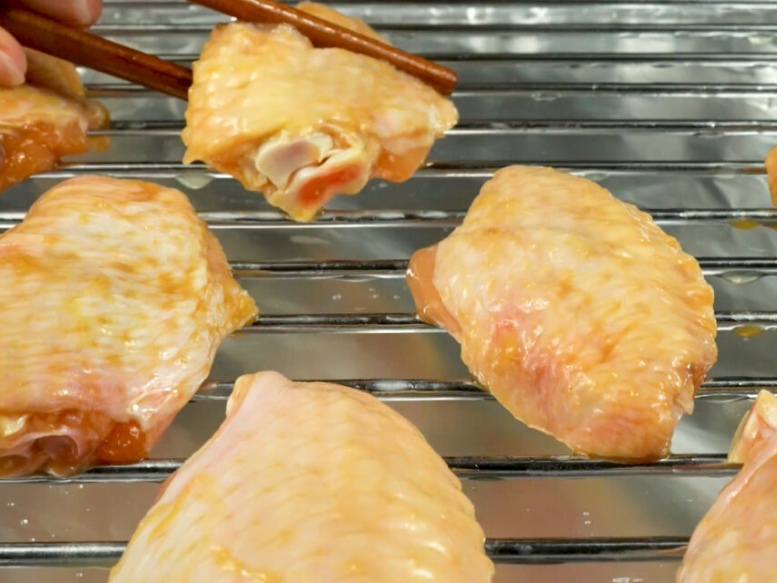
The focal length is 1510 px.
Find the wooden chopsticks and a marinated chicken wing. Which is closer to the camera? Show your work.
Wooden chopsticks: pixel (78, 46), depth ≈ 43.5 cm
Marinated chicken wing: pixel (574, 312), depth ≈ 37.5 cm
Comparison: 37.5 < 43.5
Closer: marinated chicken wing
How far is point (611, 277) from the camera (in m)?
0.38
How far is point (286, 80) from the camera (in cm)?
43.1
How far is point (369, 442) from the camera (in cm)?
33.7
